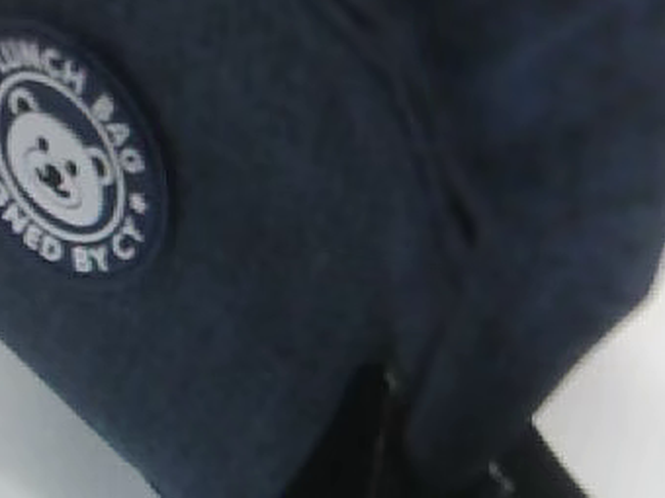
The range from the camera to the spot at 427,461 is 9.6 cm.
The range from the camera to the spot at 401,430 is 10.0 cm.
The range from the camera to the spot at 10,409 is 24.1 cm.
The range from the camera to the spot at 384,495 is 8.9 cm.
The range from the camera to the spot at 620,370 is 25.4 cm.
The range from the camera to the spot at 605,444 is 25.0 cm.
